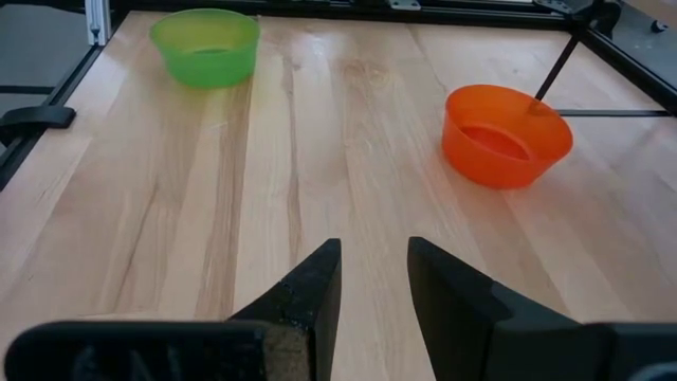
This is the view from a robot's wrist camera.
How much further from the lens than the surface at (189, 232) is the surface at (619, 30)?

29cm

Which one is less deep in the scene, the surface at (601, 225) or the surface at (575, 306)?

the surface at (575, 306)

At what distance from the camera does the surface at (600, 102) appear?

44cm

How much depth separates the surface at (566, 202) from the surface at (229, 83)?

7cm

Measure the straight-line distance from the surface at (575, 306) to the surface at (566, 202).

11cm

